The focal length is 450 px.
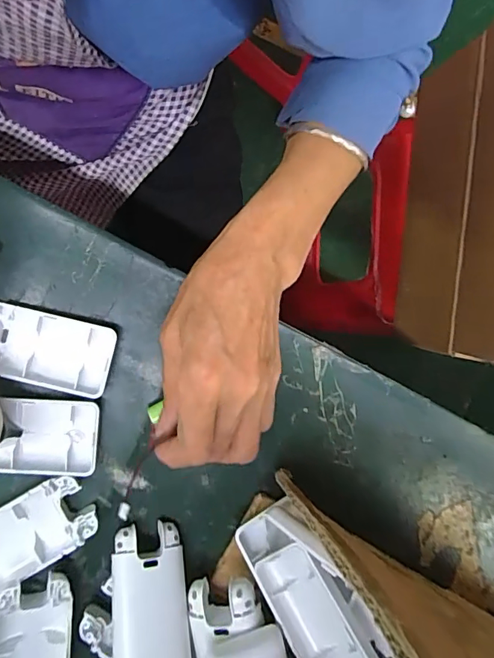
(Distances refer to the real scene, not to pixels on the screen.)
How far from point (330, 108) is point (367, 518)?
273mm

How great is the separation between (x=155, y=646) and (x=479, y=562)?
0.215 m

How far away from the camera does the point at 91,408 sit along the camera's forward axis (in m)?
0.297

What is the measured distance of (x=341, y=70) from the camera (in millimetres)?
278

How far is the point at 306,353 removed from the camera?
1.071ft

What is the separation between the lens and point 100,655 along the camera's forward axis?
0.304 metres

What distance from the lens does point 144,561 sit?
30.0 cm

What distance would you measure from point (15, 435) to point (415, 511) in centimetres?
26.8

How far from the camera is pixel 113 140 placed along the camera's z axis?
1.504ft

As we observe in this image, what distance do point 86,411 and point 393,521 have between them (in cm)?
21.6

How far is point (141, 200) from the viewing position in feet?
1.693

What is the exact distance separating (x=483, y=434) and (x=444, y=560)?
8.6cm

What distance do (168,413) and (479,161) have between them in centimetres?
39.5

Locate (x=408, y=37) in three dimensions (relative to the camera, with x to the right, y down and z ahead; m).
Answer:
(0.099, -0.181, 0.265)

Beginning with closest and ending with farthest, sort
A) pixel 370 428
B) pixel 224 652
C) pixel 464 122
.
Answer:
pixel 224 652 → pixel 370 428 → pixel 464 122

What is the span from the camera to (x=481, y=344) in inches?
17.47

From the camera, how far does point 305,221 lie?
279 mm

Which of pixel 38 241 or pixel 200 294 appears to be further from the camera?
pixel 38 241

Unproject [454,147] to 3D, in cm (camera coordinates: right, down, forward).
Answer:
(22.3, -20.2, 49.7)

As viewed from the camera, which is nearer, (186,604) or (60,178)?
(186,604)

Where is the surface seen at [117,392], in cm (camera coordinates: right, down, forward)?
(-8.8, 4.0, 30.8)

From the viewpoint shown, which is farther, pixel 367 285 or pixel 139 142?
pixel 367 285

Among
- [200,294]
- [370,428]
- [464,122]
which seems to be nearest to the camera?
[200,294]
